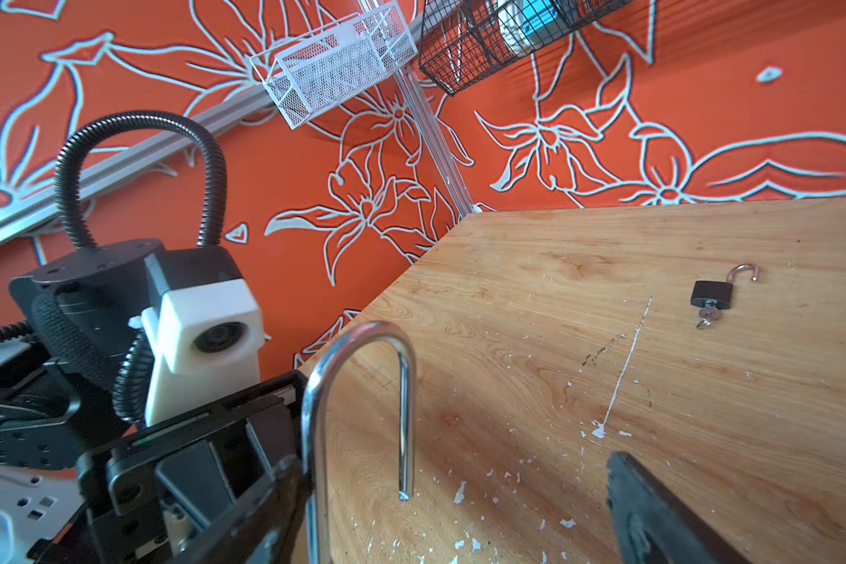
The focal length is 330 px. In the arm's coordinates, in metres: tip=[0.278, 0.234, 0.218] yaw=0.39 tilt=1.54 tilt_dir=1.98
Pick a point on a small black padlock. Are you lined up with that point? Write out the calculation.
Small black padlock: at (712, 296)
Spot straight below the gripper: below the picture
Offset right in the picture ≈ 0.198 m
Offset up in the picture ≈ 0.226 m
Picture right, in the arm's axes = (cos(yaw), sin(yaw)) = (cos(0.39), sin(0.39)) = (0.925, 0.380)
Picture up, in the arm's axes = (-sin(yaw), cos(yaw)) = (-0.380, 0.925)
Move = offset right * picture right + offset up * picture up = 0.198 * (0.925, 0.380) + 0.226 * (-0.380, 0.925) = (0.097, 0.284) m
Goal = tip + move = (0.278, 0.234) + (0.097, 0.284) = (0.375, 0.518) m
Length of the move = sqrt(0.097^2 + 0.284^2) = 0.300 m
Lined up (within 0.02 m)? 0.300 >= 0.02, so no
